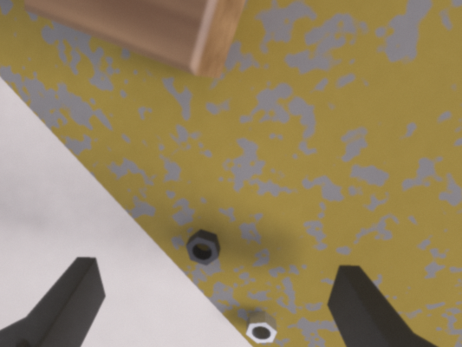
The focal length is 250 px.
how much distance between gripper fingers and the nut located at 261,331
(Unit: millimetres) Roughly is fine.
roughly 51 mm
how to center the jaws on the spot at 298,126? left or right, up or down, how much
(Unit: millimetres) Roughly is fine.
Move the gripper 28 mm to the right and 55 mm up.
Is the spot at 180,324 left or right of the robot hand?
Left, that's it.
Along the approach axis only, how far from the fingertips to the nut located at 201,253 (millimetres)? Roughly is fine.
It's 18 mm.
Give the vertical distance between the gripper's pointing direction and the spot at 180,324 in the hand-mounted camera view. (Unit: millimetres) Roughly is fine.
Moving 53 mm down aligns it.
